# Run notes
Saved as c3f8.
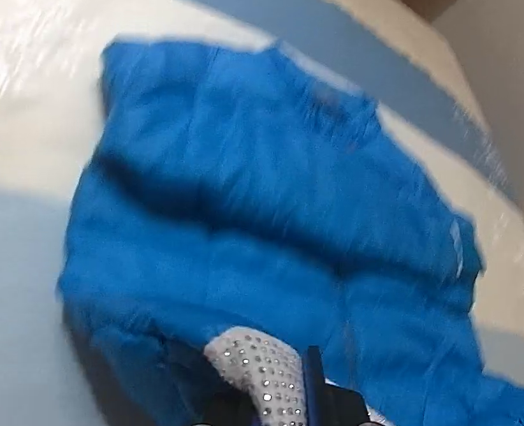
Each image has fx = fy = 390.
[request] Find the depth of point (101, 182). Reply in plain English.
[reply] Somewhere near 27.7 cm.
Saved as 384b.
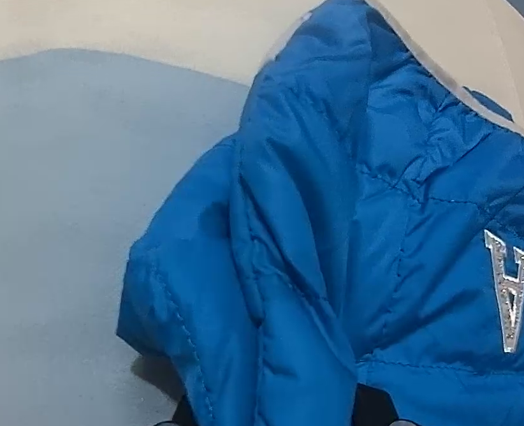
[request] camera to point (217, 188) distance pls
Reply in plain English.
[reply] I'd estimate 11.0 cm.
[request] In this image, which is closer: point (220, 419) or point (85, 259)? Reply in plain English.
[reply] The nearer one is point (220, 419).
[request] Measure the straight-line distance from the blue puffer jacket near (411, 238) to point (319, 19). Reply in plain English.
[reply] Approximately 9.0 cm.
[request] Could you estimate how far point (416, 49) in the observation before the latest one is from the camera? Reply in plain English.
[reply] I'd say 94.0 cm.
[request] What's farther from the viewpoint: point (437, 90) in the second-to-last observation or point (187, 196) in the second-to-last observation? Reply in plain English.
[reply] That would be point (437, 90) in the second-to-last observation.
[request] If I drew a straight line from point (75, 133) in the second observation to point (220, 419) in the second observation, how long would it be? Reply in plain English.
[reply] About 11.4 cm apart.
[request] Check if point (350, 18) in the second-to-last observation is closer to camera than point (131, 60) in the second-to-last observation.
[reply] no
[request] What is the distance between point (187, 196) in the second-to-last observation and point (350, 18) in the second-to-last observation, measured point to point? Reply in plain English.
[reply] approx 67.6 cm
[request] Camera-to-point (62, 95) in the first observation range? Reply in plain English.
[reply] It's about 30.9 cm away.
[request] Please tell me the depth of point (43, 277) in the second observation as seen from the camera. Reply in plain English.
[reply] Somewhere near 11.6 cm.
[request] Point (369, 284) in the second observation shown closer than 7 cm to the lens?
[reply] no
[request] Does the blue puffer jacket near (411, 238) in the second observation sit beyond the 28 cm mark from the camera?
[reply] no
